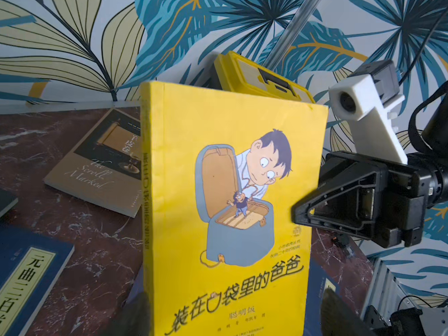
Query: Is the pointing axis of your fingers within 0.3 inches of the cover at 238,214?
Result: No.
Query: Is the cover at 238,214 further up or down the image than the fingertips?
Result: Up.
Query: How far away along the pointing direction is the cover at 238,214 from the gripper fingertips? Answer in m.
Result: 0.079 meters.
